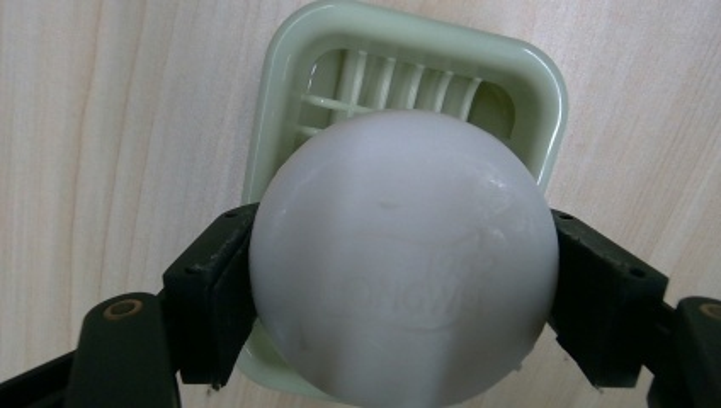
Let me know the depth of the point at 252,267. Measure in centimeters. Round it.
The point at 252,267 sits about 8 cm away.
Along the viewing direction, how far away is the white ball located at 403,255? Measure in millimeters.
Around 70 mm.
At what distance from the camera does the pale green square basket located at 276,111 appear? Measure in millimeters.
It's about 107 mm away.
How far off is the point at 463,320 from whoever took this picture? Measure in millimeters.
Roughly 72 mm.
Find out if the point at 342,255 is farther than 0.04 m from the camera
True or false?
true
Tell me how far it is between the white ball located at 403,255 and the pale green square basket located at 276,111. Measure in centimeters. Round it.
Estimated: 6 cm.
